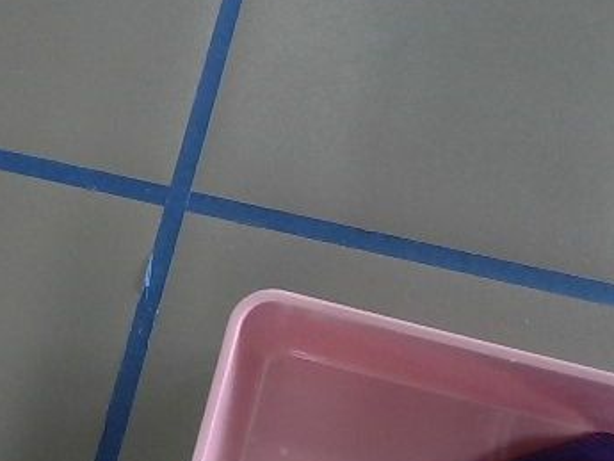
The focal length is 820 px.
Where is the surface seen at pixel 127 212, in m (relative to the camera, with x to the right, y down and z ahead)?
(-0.085, -0.008, 0.388)

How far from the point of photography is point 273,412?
36.6 cm

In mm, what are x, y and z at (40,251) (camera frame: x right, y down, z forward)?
(-125, 10, 383)

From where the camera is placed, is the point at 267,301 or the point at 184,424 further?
the point at 184,424

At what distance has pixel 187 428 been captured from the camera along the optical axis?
14.45 inches

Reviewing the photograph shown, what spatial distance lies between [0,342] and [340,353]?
0.513 feet

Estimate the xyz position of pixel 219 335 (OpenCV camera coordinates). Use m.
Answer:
(-0.040, 0.048, 0.376)

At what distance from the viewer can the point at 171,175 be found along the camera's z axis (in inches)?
15.45

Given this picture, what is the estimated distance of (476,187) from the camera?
1.294ft

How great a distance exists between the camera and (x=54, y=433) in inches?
14.36

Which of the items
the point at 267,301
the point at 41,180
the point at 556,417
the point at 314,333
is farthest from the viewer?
the point at 41,180

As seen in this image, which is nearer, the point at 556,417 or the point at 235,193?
the point at 556,417

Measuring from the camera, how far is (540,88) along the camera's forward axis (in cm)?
40.6

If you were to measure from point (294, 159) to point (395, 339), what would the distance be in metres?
0.132

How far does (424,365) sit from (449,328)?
46mm

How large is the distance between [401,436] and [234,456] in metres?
0.074

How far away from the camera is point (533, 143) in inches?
15.75

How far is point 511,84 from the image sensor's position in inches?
16.00

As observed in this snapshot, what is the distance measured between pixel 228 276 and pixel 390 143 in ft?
0.331

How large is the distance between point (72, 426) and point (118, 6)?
8.10 inches

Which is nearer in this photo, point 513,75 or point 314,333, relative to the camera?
point 314,333

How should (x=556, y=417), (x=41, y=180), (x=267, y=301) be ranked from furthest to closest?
1. (x=41, y=180)
2. (x=556, y=417)
3. (x=267, y=301)

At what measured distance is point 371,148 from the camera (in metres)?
0.397
